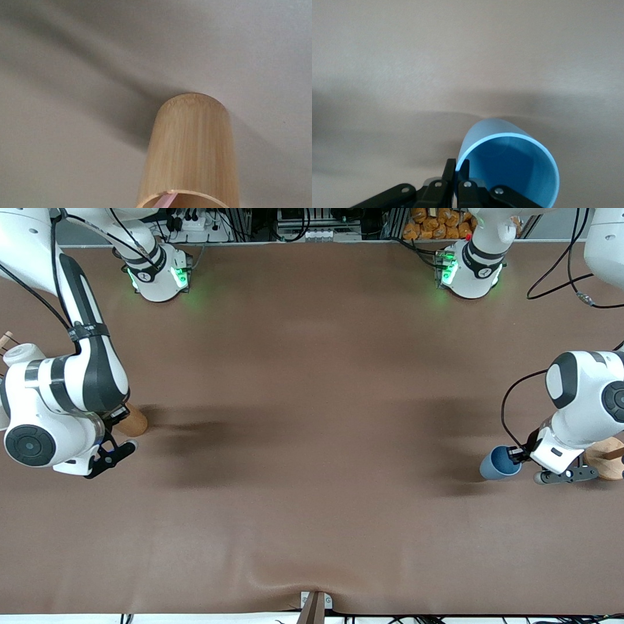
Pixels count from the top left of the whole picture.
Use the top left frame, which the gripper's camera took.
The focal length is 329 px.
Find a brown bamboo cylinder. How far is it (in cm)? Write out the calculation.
Pixel: (192, 154)
Edge pixels: (143, 176), (237, 176)
Apparent size = 237 - 143 = 94 px
Physical size ≈ 7.1 cm
Depth = focal length · physical size / apparent size = 329 · 7.1 / 94 = 24.9 cm
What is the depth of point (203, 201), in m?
0.287
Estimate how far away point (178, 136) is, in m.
0.261
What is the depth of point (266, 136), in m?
0.335
